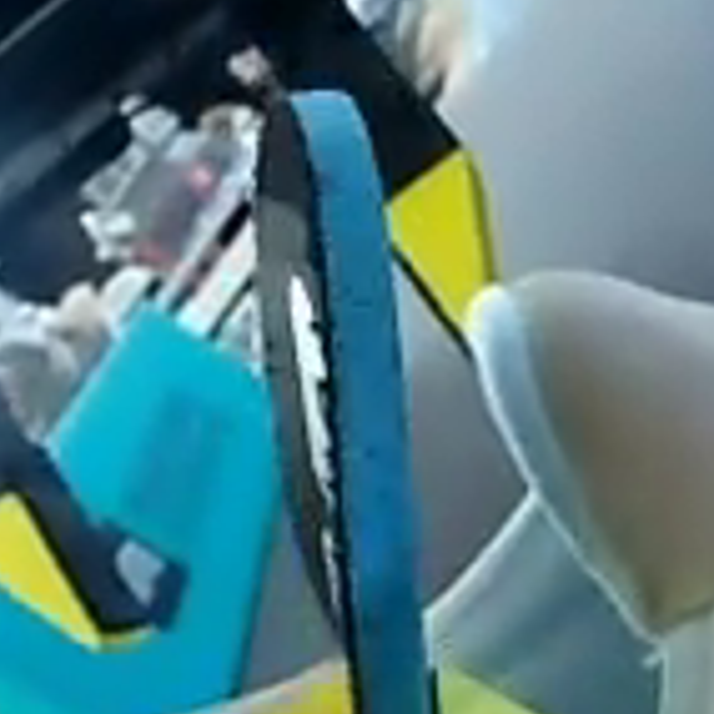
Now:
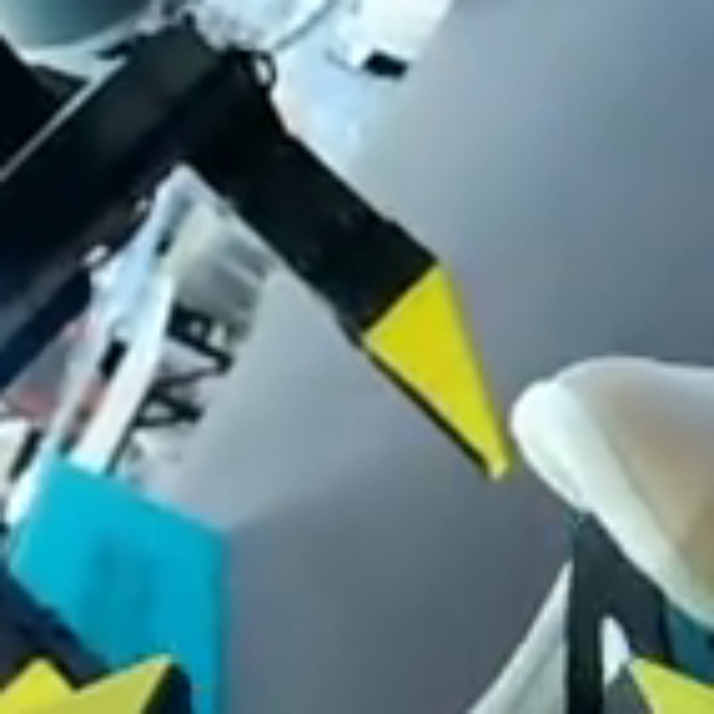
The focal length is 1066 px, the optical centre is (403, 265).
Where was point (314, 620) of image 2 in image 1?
hidden
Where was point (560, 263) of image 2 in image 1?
[661, 183]
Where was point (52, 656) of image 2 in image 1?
[23, 493]
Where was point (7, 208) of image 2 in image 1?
[46, 45]
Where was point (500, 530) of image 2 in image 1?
hidden
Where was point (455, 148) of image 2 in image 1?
[589, 50]
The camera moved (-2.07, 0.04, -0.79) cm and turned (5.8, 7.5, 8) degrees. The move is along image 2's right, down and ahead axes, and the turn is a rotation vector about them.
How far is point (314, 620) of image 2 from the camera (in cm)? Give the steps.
In image 1: hidden, so can't triangulate
Depth by eye ≈ 51.1 cm
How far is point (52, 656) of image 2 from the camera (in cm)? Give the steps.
In image 1: (23, 493)
Lens distortion: too large to triangulate
Depth by eye ≈ 18.8 cm
